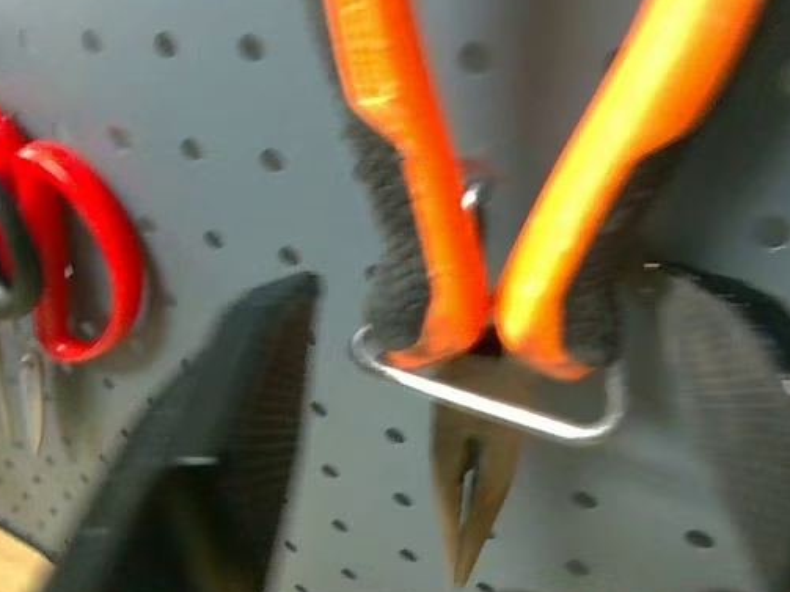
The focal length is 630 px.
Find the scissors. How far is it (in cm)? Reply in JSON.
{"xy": [46, 179], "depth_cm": 16.7}
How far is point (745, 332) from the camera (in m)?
0.077
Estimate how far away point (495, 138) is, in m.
0.112
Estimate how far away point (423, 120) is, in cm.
7.9
